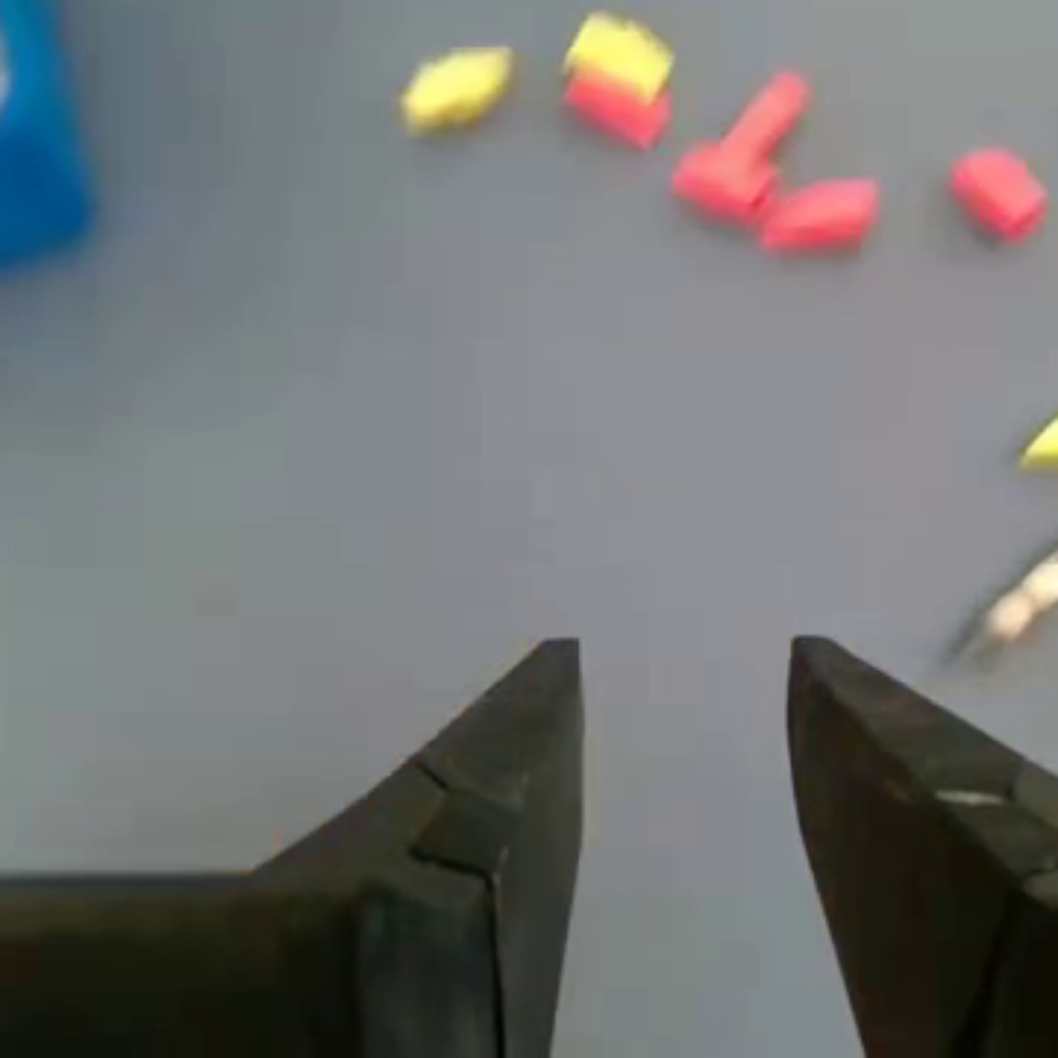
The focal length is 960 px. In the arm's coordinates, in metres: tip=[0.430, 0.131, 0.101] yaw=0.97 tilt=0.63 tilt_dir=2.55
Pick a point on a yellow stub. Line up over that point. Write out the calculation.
Yellow stub: pixel (456, 89)
Going straight down, the gripper lands at: (651, 736)
Error right in the image ≈ -0.048 m
Error up in the image ≈ 0.156 m
Image right, in the arm's axes = (cos(yaw), sin(yaw)) = (cos(0.97), sin(0.97)) = (0.565, 0.825)
Image up, in the arm's axes = (-sin(yaw), cos(yaw)) = (-0.825, 0.565)
Move = error right · image right + error up · image up = -0.048 · (0.565, 0.825) + 0.156 · (-0.825, 0.565) = (-0.156, 0.049) m
Target = tip + move = (0.430, 0.131) + (-0.156, 0.049) = (0.274, 0.180) m
Length of the move = √((-0.156)² + 0.049²) = 0.164 m
Lined up already (within 0.02 m)? 0.164 ≥ 0.02, so no
